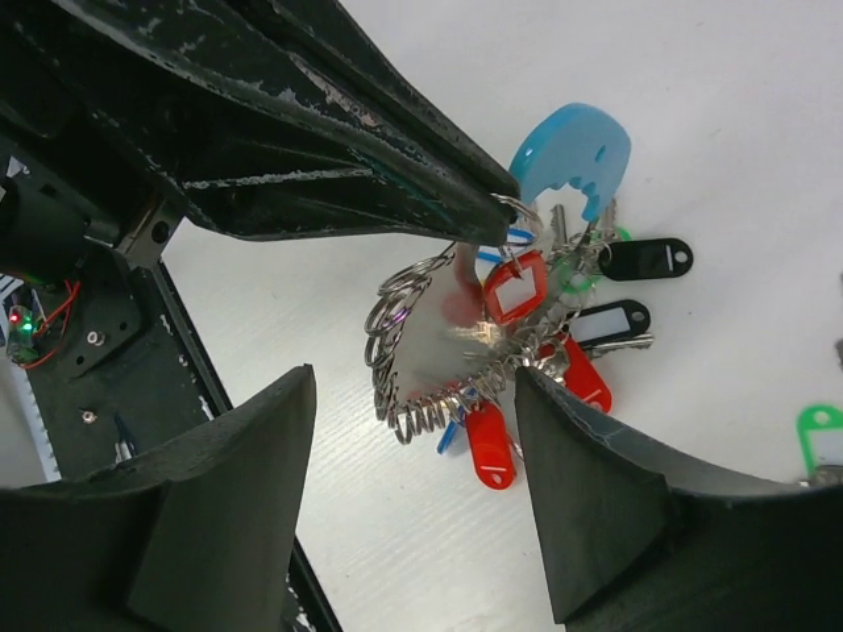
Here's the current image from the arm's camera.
<question>Which direction, left or right, would a camera pan that heads away from the green tag at [821, 421]?</question>
<answer>left</answer>
<question>Is the green tag at [821, 421] inside a full-height crop that spans from the image's right edge to the gripper?</question>
<answer>yes</answer>
